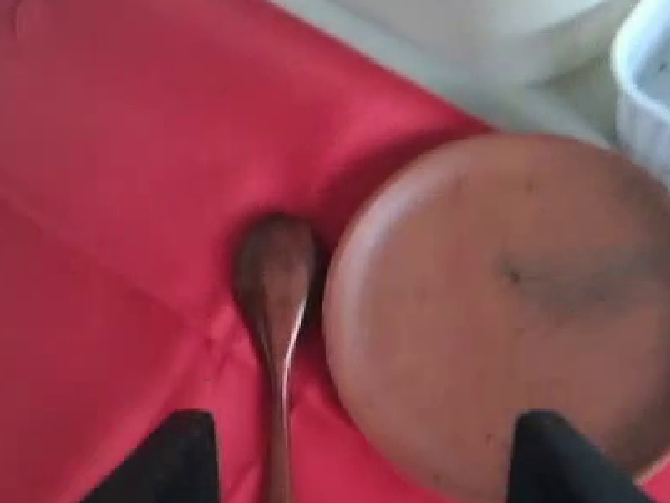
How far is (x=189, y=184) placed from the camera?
36.7cm

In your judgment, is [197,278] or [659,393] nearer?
[659,393]

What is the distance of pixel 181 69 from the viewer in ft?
1.235

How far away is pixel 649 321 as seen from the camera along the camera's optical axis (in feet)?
1.021

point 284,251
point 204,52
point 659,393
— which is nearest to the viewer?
point 659,393

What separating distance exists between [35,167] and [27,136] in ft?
0.054

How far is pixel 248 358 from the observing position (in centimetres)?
34.8

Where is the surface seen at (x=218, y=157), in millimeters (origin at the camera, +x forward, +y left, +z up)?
(366, 52, 41)

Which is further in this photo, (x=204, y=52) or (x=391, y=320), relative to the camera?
(x=204, y=52)

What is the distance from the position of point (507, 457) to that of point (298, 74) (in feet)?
0.602

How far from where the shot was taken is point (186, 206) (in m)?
0.365

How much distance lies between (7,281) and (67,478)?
9.2cm

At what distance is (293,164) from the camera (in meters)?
0.358

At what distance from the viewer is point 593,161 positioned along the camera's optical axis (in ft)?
1.048

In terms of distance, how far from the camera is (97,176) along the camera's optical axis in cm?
37.7

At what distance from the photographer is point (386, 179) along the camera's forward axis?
34.7 centimetres

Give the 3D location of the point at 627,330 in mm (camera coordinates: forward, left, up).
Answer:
(313, -112, -30)

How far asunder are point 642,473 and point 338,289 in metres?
0.132

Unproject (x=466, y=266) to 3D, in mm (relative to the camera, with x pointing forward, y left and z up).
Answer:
(330, -53, -6)

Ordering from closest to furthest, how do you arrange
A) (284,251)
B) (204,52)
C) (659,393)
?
(659,393) < (284,251) < (204,52)

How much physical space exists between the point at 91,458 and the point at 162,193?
0.387ft

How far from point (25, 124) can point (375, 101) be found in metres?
0.165

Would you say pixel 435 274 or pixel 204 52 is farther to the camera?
pixel 204 52
